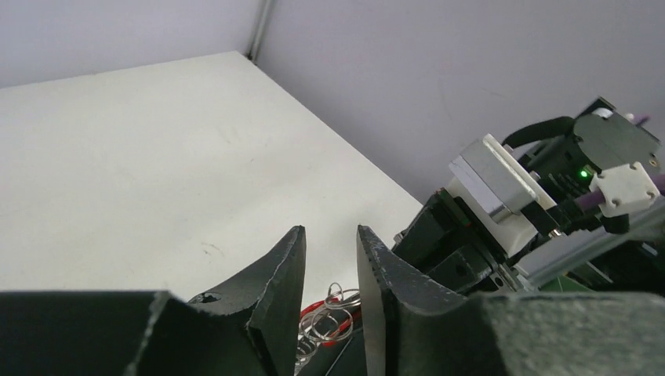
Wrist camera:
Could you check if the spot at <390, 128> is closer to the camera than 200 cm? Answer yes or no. yes
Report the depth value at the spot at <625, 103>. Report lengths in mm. 628 mm
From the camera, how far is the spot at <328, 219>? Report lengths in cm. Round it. 71 cm
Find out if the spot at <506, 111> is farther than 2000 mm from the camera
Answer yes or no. no
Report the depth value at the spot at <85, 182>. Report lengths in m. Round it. 0.54 m
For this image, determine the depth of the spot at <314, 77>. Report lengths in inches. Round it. 38 in
